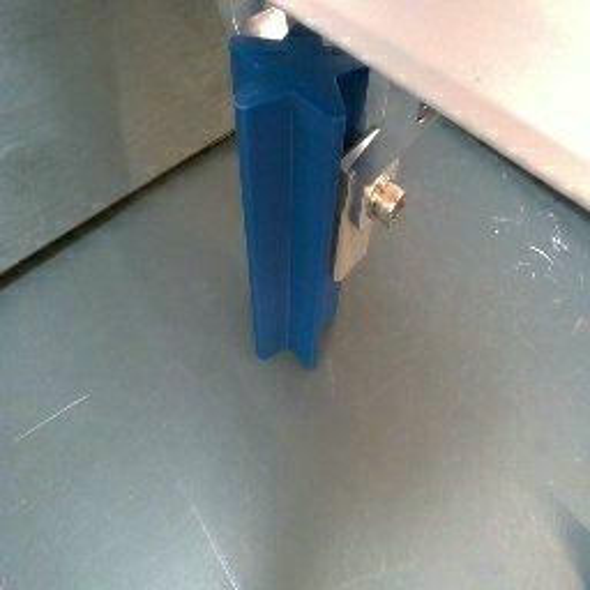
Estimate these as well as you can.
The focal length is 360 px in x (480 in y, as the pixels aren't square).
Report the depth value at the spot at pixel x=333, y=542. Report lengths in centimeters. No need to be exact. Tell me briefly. Around 14 centimetres.
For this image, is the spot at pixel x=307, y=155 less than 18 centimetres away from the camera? yes
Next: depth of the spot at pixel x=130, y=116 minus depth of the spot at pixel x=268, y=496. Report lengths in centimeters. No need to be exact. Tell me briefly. Roughly 6 centimetres farther from the camera.
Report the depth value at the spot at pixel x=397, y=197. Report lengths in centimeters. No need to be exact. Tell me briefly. Estimated at 11 centimetres.
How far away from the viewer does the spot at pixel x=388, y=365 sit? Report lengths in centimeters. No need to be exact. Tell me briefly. Around 17 centimetres.
